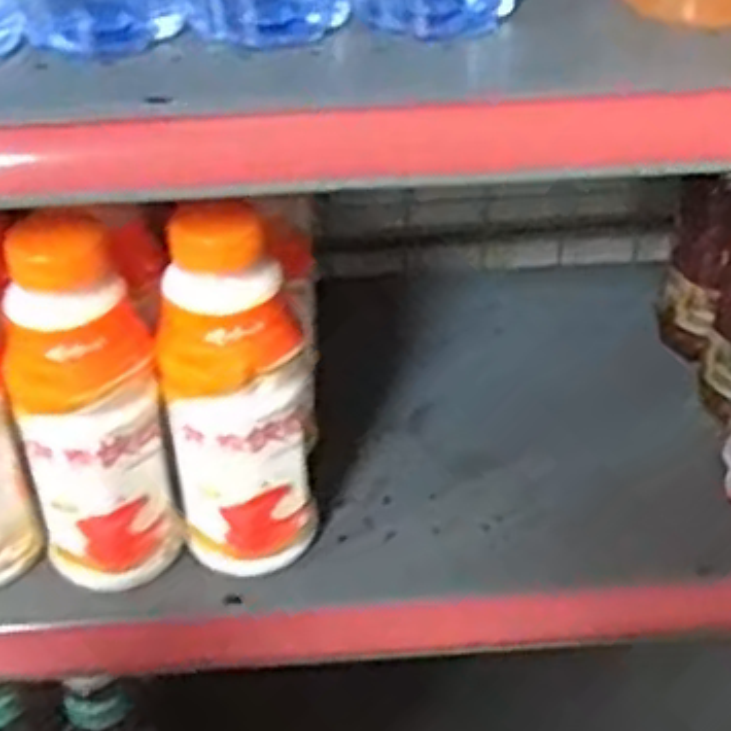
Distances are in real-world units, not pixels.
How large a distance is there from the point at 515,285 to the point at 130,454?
31.9cm

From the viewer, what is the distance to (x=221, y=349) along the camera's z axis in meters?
0.51

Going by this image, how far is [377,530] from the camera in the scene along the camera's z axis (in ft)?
2.06

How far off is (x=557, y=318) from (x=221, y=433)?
0.29 m

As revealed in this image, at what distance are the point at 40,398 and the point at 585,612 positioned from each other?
0.30 meters

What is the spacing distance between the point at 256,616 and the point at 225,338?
6.04 inches

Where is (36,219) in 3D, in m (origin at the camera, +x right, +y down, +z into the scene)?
(-0.140, -0.062, 0.496)

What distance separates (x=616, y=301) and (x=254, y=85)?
402mm

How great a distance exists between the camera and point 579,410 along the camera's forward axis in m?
0.69

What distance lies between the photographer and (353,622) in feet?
1.95

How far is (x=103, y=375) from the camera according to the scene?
1.670 ft

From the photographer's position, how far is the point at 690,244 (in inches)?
26.43

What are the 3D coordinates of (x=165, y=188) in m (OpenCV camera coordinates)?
(-0.070, -0.062, 0.408)

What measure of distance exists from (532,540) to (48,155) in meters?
0.35

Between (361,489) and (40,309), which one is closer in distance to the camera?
(40,309)

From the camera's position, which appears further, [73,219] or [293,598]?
[293,598]

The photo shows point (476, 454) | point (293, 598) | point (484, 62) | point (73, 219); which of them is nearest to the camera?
point (484, 62)

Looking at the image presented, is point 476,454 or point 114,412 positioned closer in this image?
point 114,412

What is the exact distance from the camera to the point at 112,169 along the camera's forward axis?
1.333 feet

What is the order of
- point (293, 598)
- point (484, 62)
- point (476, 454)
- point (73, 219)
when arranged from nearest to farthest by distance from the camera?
point (484, 62), point (73, 219), point (293, 598), point (476, 454)

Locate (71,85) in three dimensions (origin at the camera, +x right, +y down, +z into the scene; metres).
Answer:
(-0.108, -0.102, 0.426)

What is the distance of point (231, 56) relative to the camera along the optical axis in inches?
16.87

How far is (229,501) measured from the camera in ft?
1.86
